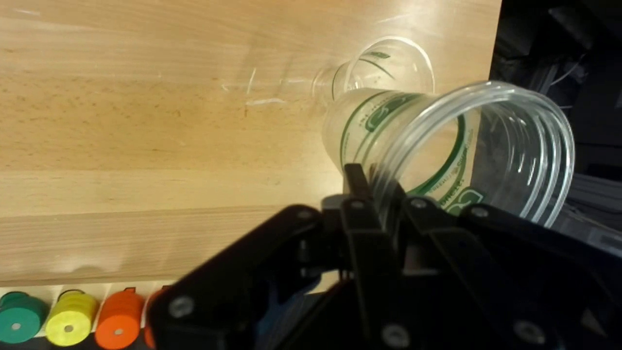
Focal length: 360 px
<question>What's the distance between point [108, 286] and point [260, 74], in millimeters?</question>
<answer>Best guess: 264 mm.</answer>
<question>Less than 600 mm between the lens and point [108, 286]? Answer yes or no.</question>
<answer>Yes</answer>
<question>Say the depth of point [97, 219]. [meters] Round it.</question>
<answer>About 0.35 m.</answer>
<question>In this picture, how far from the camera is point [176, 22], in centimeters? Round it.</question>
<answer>It's roughly 34 cm from the lens.</answer>
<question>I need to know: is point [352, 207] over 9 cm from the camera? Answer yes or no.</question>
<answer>Yes</answer>
